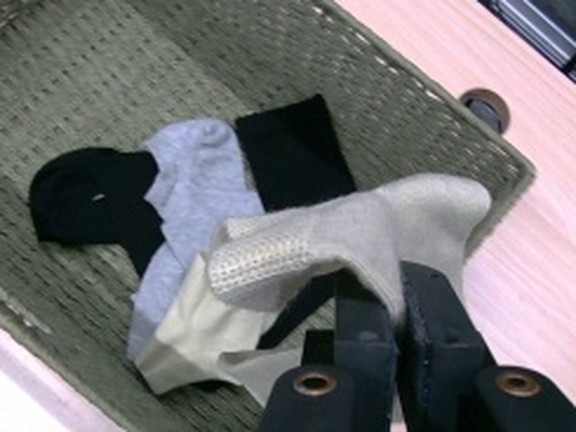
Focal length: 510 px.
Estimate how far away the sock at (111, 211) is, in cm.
35.9
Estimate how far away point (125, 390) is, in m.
0.306
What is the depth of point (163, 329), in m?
0.339
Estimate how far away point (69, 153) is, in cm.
37.3
